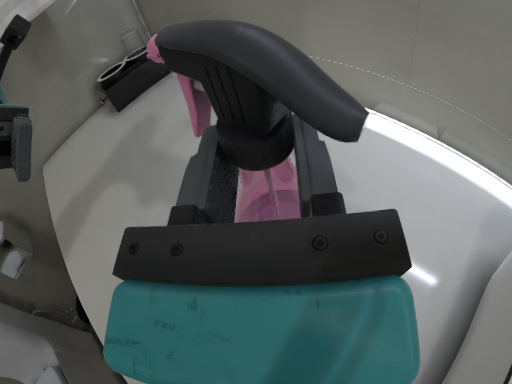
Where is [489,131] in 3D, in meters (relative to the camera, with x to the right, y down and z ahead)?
(0.348, -0.090, 0.218)

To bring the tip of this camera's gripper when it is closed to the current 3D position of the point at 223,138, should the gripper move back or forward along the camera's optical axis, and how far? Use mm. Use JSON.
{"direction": "back", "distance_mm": 30}

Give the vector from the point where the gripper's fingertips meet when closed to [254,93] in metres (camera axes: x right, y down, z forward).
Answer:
(-0.004, -0.007, -0.054)

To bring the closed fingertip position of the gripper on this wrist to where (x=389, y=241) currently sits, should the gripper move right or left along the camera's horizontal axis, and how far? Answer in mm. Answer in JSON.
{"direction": "right", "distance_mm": 34}

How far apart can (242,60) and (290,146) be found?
0.05 metres

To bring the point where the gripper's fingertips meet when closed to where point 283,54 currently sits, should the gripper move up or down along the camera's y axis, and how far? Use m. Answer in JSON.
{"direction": "up", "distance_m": 0.018}

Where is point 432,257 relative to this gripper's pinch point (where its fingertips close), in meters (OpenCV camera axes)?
(0.212, 0.106, 0.095)

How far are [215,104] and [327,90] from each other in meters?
0.05

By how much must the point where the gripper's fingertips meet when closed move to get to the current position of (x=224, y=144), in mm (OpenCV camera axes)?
(-17, 5, -28)

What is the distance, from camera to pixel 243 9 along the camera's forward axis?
0.36 meters

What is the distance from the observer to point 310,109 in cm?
6.6

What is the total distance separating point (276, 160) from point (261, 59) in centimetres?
4.9

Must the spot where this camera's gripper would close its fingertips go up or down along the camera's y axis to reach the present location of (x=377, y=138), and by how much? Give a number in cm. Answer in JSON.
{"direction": "up", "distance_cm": 6.0}

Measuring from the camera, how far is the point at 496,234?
20.6cm

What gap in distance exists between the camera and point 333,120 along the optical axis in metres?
0.07

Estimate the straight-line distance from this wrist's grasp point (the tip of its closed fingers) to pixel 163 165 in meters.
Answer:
0.32

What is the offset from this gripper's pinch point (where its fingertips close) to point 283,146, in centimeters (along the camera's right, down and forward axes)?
(0.8, 0.6, -2.7)

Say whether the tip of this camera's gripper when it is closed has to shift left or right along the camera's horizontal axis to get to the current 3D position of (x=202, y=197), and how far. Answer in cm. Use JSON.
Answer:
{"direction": "left", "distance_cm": 2.4}

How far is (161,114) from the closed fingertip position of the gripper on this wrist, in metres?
0.46

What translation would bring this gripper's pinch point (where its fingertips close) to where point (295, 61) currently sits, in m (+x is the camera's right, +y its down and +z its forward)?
(0.009, -0.016, -0.062)
